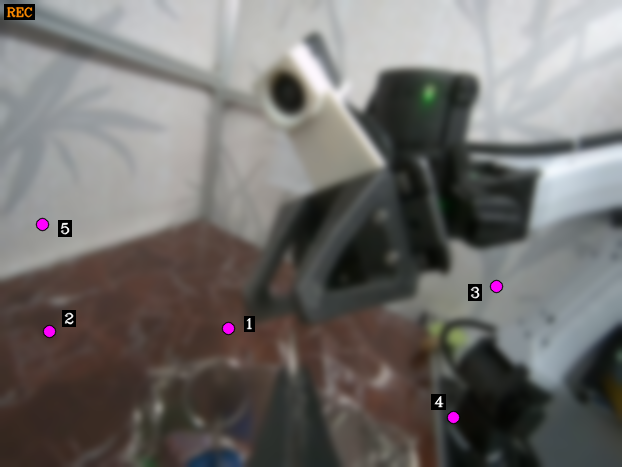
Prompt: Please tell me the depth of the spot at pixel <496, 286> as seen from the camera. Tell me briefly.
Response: 64.8 cm.

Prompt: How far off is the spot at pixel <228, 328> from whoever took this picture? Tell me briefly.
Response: It's about 46.5 cm away.

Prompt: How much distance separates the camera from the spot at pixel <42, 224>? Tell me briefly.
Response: Close to 46.6 cm.

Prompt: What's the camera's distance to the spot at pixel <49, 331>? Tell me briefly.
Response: Around 35.4 cm.

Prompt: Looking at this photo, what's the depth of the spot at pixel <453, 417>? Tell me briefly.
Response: 41.1 cm from the camera.

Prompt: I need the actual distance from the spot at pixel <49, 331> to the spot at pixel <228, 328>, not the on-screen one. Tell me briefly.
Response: That's roughly 25.4 cm.

